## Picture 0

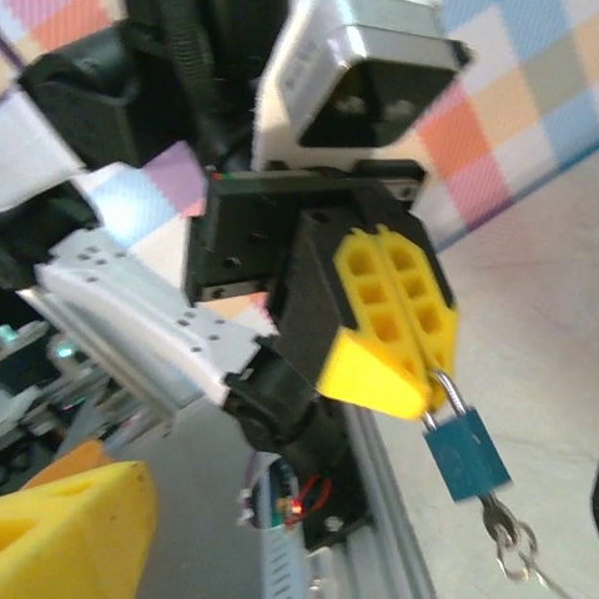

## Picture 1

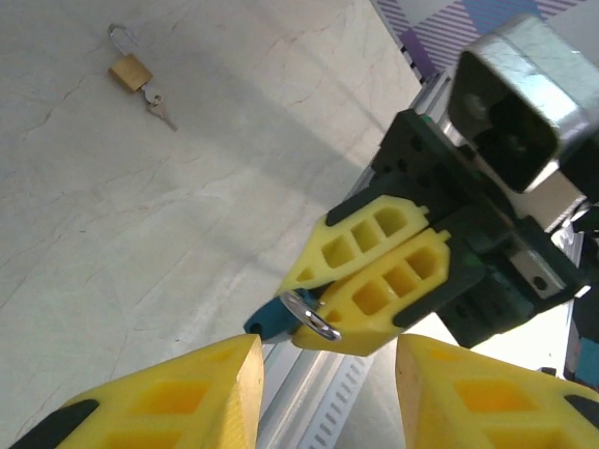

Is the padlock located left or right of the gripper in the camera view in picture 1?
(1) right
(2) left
2
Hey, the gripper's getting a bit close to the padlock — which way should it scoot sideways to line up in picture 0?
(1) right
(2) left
1
